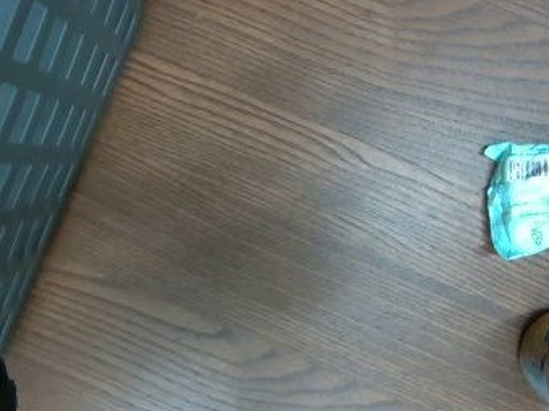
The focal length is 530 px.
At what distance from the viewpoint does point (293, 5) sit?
14.77 inches

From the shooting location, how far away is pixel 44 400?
401 mm

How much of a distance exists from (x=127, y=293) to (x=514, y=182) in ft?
0.934

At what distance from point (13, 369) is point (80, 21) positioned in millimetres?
279

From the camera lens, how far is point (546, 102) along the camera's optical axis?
36.7cm

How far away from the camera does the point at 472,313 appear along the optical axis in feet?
1.233

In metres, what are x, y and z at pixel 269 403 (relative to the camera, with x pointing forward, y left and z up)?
(0.388, 0.004, -0.146)

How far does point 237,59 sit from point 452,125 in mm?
161

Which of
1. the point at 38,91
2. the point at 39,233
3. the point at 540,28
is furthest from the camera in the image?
the point at 540,28

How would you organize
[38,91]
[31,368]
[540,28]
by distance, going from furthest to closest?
[31,368] > [540,28] > [38,91]

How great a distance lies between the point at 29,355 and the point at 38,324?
0.082 feet

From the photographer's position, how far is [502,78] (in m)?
0.368

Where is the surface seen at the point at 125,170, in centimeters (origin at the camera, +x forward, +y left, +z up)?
(38.8, 11.0, 2.6)

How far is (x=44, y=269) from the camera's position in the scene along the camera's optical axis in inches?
15.58

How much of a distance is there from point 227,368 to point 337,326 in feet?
0.286

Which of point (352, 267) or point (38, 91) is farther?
point (352, 267)

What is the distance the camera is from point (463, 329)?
1.236 ft

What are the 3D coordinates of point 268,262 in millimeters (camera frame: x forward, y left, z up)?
(384, 5, -42)

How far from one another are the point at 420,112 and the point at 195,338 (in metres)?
0.232

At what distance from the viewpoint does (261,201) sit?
1.254 ft

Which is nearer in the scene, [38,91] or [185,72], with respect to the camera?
[38,91]

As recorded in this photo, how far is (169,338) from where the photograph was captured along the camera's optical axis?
0.391 m

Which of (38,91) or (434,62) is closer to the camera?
(38,91)
